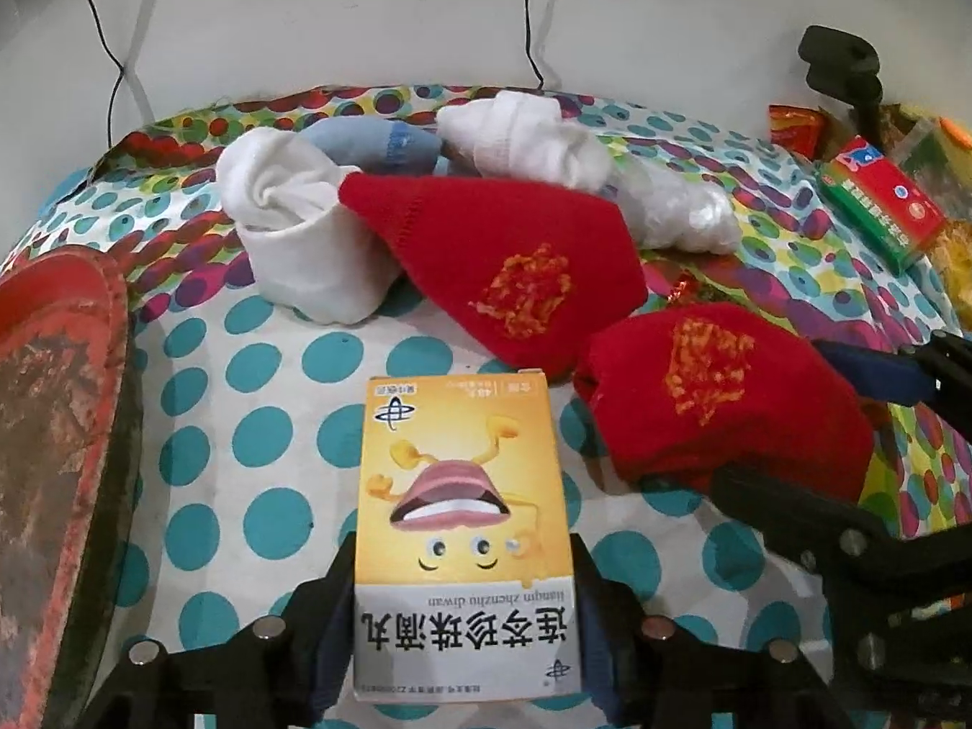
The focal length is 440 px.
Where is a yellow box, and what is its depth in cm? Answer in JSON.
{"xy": [464, 571], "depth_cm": 9.5}
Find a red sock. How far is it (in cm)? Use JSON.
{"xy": [532, 265], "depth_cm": 13.1}
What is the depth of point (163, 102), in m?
0.250
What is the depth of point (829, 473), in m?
0.100
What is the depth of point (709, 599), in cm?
11.3
